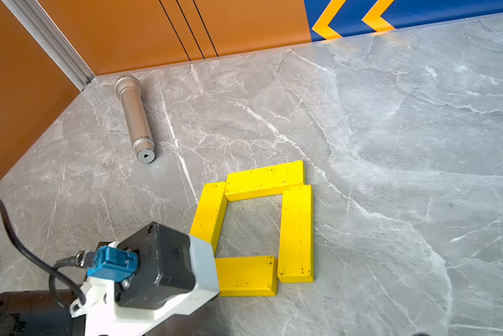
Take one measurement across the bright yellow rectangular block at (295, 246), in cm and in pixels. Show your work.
Physical size: about 9.0 cm
Endpoints: (295, 186), (295, 282)
Size in the image = 282 - 186 = 96 px
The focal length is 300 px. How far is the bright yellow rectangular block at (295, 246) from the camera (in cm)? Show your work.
Distance = focal length * physical size / size in the image = 300 * 9.0 / 96 = 28.1 cm
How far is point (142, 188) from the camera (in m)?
0.42
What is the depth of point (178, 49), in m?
0.65
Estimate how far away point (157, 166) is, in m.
0.43
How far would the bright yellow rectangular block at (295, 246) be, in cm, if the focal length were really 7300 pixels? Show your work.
Distance = focal length * physical size / size in the image = 7300 * 9.0 / 96 = 684.4 cm
